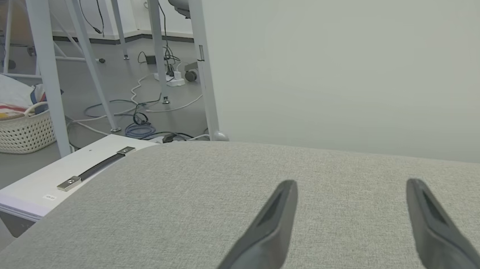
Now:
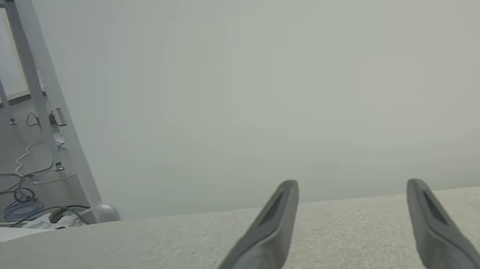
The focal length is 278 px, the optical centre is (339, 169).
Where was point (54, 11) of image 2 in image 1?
out of view
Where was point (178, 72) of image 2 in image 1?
[302, 26]
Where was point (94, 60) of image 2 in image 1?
[237, 8]
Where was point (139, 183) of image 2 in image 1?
[251, 119]
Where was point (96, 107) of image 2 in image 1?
[231, 49]
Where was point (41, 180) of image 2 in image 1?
[152, 109]
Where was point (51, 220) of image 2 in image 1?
[164, 141]
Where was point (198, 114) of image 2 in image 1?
[311, 65]
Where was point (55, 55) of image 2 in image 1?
[207, 0]
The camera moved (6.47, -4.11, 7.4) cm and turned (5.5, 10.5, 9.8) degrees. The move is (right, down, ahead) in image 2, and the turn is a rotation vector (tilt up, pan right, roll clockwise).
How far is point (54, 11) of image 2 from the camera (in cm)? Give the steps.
In image 1: out of view, so can't triangulate
Depth: about 41.8 cm
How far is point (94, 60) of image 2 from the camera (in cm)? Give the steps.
In image 1: (237, 8)
Lens distortion: too large to triangulate
Depth: about 46.2 cm
